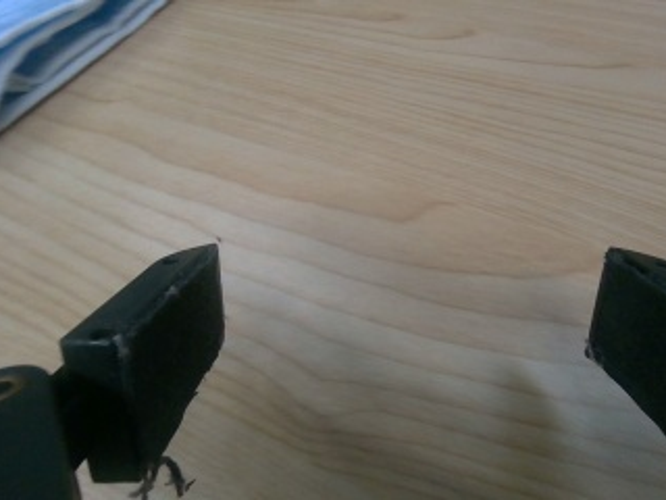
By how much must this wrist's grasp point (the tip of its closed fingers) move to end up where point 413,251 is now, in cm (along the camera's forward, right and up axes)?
(2.6, 0.9, 0.6)

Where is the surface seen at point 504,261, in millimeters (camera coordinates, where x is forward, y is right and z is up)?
(133, 52, -3)

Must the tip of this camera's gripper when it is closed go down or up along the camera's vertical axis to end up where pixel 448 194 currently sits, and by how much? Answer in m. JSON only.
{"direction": "up", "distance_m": 0.025}

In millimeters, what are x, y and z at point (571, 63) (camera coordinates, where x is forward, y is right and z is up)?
(181, 99, 78)

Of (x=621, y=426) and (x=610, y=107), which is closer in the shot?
(x=621, y=426)

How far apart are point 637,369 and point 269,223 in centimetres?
10.6

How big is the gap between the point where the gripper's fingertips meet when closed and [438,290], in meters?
0.024

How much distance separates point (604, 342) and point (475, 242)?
56 millimetres

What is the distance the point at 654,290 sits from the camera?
0.073m

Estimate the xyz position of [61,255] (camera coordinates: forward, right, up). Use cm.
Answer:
(14.5, -8.4, -0.2)

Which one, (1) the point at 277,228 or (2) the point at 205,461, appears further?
(1) the point at 277,228

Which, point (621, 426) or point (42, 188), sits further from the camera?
point (42, 188)

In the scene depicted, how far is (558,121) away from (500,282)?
75 millimetres

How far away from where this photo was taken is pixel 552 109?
0.167 metres

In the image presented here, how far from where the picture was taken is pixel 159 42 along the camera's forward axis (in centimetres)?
20.3

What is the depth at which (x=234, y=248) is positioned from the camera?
0.142 metres

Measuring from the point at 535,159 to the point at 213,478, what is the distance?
0.139m

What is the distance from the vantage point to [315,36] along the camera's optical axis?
0.199m

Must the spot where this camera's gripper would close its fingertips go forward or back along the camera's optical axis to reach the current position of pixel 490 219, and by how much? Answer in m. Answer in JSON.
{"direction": "forward", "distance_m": 0.030}

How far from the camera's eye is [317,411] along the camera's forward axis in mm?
114

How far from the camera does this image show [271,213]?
5.84 inches

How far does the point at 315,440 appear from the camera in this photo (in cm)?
11.1

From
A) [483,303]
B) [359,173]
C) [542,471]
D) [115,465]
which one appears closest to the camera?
[115,465]

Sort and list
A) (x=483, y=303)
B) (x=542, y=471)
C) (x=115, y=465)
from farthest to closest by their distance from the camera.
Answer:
(x=483, y=303) > (x=542, y=471) > (x=115, y=465)

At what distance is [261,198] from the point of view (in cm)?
15.2

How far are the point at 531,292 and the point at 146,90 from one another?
163 mm

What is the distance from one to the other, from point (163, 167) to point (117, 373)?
0.112m
